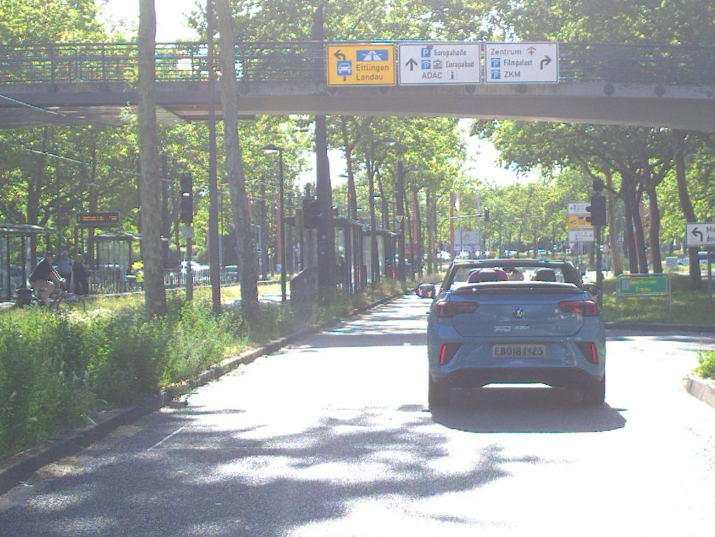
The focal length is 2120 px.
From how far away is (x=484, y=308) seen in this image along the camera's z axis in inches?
789

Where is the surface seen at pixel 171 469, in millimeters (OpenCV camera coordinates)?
(-1321, 1412, 15075)

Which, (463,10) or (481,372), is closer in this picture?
(481,372)

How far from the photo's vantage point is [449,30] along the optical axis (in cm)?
6202

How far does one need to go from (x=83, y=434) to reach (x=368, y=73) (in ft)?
115

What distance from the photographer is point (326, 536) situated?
37.5ft

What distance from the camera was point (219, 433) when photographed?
712 inches

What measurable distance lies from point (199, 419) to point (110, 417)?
2.05 meters

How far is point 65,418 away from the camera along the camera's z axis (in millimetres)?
16012

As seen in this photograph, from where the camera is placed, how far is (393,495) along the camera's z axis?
13.3 m

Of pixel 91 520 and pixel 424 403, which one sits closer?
pixel 91 520

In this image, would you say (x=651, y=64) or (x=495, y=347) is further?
(x=651, y=64)

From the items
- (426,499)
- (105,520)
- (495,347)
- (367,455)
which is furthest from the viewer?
(495,347)

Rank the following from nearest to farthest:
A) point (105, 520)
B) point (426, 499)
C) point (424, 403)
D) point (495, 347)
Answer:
point (105, 520) → point (426, 499) → point (495, 347) → point (424, 403)

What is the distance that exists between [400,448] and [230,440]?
158cm

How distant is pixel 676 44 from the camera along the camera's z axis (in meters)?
61.1

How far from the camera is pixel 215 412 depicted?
67.2 feet

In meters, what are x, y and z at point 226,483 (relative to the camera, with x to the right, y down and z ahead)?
(-0.88, 1.43, 14.21)

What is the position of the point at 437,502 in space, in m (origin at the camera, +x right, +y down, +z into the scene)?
(0.49, 1.42, 12.93)

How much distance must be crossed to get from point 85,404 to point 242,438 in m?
1.31

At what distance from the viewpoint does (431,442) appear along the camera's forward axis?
17225mm

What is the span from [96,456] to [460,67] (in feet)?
117

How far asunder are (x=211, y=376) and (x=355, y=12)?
1549 inches
